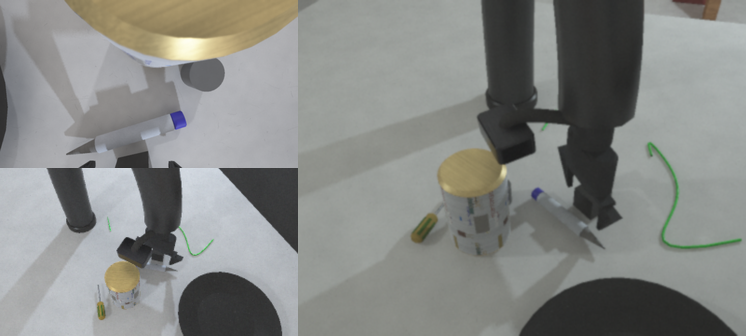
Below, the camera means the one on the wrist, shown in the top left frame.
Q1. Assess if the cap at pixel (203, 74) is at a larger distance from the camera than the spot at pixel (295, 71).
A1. No.

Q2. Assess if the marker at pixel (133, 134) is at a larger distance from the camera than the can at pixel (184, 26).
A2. Yes.

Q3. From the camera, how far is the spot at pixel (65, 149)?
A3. 144 millimeters.

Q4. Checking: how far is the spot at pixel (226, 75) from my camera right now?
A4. 140 millimeters.

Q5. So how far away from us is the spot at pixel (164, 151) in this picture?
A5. 147 millimeters.

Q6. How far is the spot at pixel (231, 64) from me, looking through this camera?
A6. 139 millimeters.

